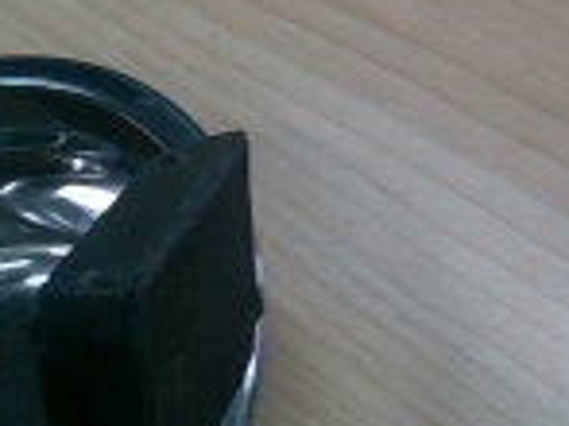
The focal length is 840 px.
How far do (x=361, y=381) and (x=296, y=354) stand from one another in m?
0.016

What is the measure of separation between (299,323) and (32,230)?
0.213ft

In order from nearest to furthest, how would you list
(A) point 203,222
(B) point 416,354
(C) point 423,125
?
(A) point 203,222 → (B) point 416,354 → (C) point 423,125

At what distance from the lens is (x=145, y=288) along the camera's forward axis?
0.241 feet

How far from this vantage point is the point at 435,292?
0.602ft

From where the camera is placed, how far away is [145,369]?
7.4cm

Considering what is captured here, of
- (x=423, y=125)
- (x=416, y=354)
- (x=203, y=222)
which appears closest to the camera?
(x=203, y=222)

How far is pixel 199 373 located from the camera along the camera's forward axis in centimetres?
8.5

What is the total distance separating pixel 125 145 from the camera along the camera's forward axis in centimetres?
19.1

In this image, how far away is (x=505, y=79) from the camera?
204 millimetres

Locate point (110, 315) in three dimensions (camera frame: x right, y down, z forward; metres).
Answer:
(-0.014, 0.008, 0.072)

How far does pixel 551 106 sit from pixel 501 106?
12 millimetres

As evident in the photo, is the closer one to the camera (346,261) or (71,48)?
(346,261)

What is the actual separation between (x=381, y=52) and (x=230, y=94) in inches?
1.65

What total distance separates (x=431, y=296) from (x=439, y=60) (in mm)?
65

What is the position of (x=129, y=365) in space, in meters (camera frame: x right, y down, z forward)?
(-0.012, 0.012, 0.073)

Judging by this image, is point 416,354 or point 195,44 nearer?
point 416,354

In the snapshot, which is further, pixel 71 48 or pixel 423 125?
pixel 71 48

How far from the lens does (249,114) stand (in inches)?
8.80

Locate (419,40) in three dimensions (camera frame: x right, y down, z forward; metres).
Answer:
(0.036, -0.046, 0.218)

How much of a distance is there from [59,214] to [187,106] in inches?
1.87

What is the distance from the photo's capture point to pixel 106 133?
191 millimetres

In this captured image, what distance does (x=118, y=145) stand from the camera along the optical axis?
0.192 meters
